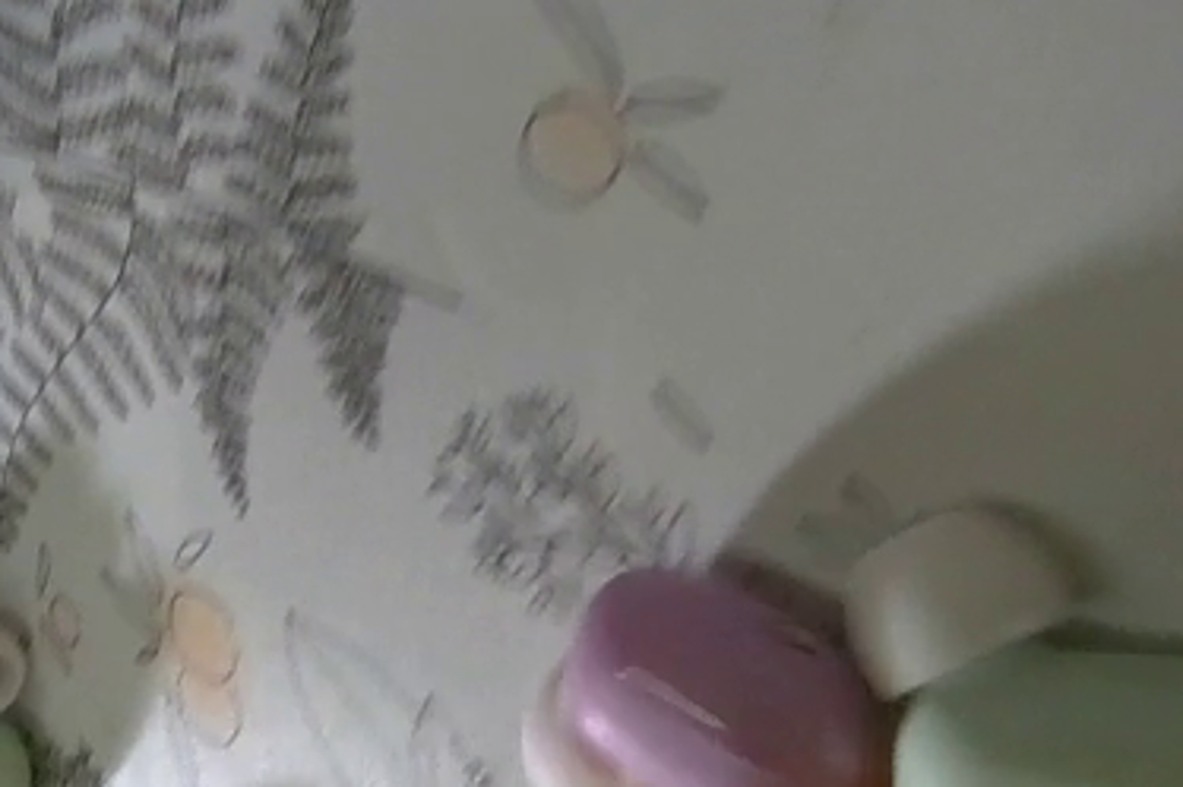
Name the side of the white bud located at 966,589 where the lilac bud located at 713,703 isn't, left or right.
Answer:
right
Supposing the image were spun a quarter turn twice, would the lilac bud located at 713,703 lie to the right or left of the pale green bud located at 1108,785?
Answer:
right
If only the left half of the picture were blacked out, would the pale green bud located at 1108,785 be mostly blacked out too?
Answer:
no
